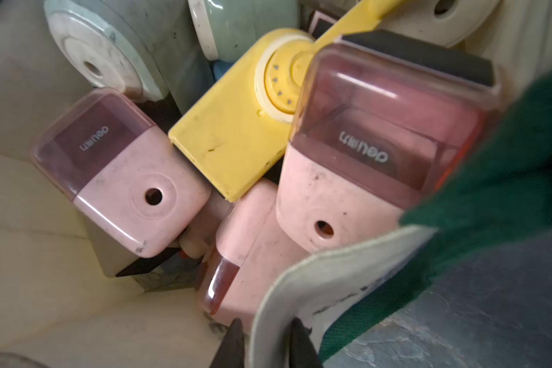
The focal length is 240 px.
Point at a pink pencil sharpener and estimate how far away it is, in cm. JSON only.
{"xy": [110, 159], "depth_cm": 11.8}
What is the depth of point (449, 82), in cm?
6.5
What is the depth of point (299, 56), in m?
0.104
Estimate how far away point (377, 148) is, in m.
0.075
